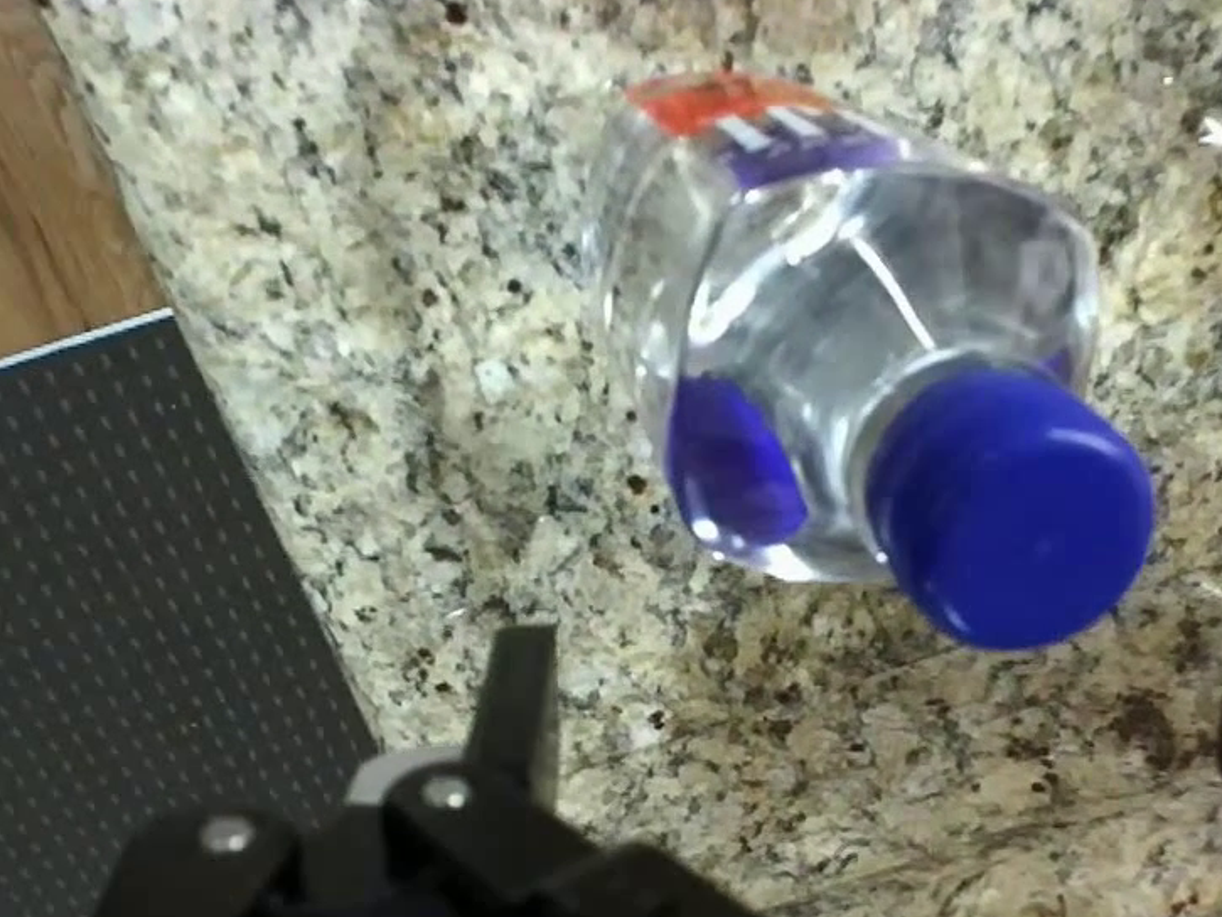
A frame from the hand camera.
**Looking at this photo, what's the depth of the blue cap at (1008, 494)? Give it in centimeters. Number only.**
13.3

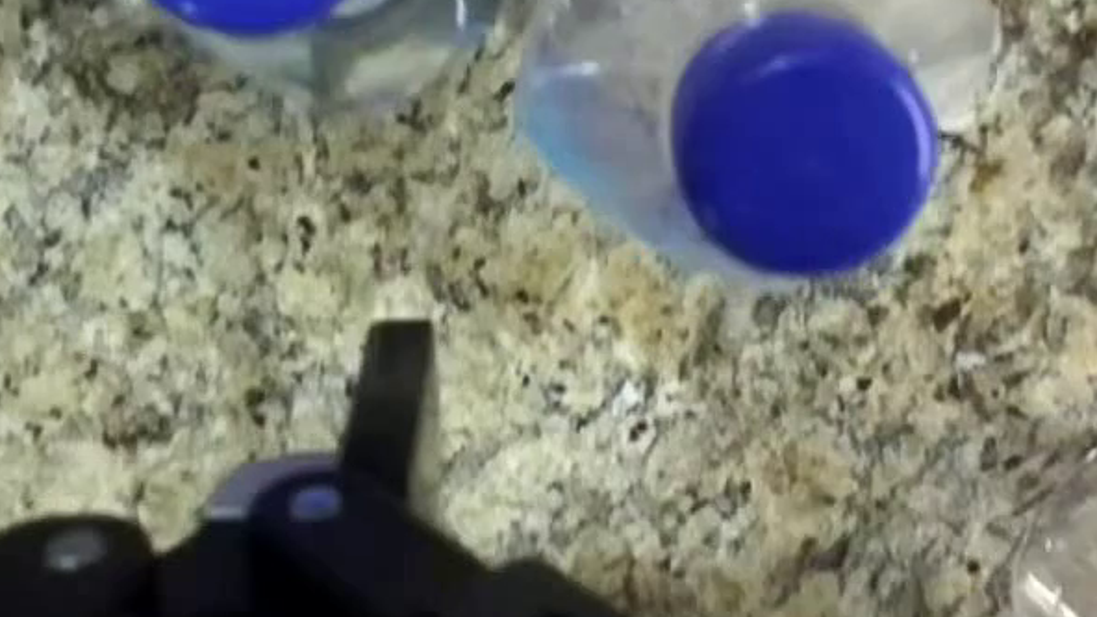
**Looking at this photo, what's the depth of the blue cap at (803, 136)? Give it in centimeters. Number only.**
15.3

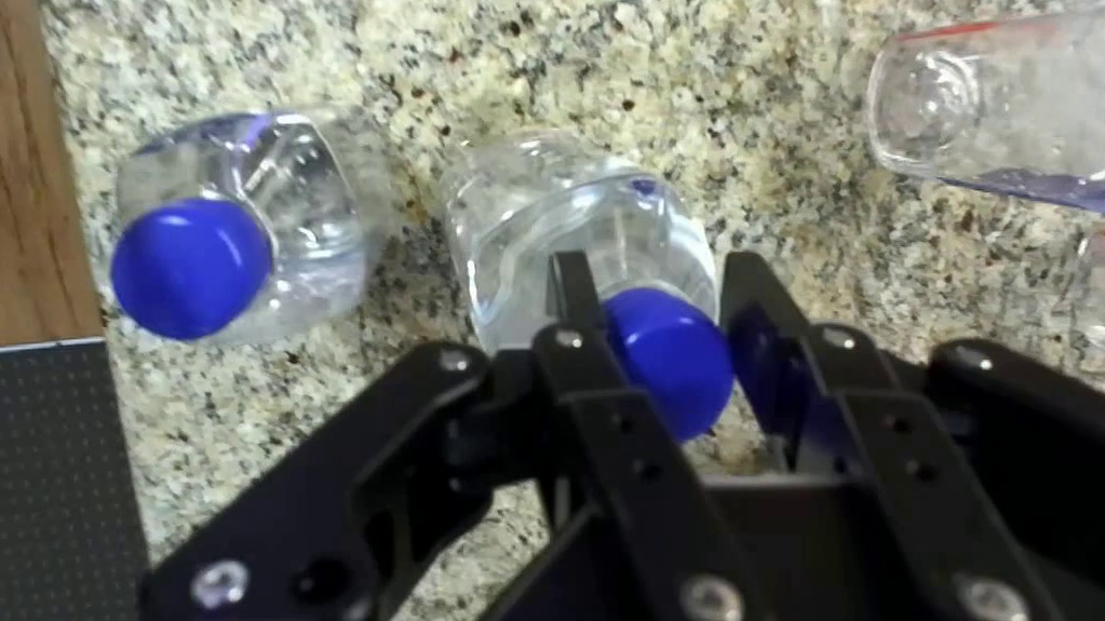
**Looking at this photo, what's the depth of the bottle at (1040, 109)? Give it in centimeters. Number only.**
24.6

